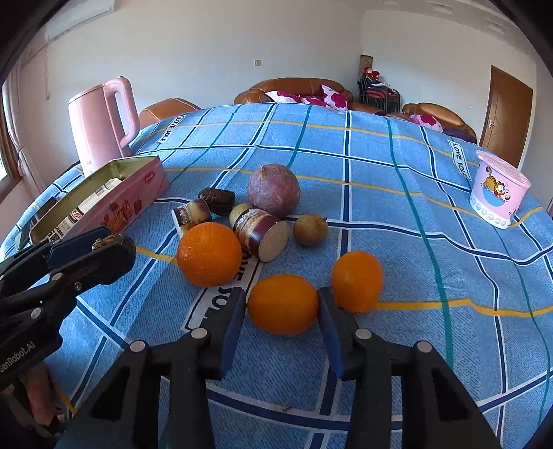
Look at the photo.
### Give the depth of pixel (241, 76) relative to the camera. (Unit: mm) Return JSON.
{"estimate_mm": 2030}

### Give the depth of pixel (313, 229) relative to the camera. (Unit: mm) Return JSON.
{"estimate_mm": 159}

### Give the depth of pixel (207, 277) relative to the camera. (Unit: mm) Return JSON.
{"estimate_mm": 129}

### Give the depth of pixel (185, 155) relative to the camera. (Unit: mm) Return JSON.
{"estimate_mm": 329}

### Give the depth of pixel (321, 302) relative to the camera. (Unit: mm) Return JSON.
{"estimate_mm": 103}

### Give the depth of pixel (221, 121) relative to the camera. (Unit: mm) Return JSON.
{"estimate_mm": 381}

